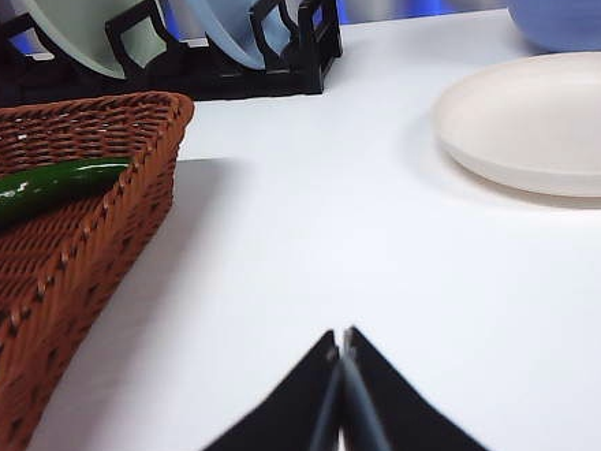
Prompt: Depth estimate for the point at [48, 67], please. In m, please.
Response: Approximately 0.687 m.

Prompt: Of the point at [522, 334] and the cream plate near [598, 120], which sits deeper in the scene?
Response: The cream plate near [598, 120].

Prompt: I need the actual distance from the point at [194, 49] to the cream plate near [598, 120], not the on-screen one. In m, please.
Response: Approximately 0.423 m.

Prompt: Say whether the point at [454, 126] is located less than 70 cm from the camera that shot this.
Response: Yes.

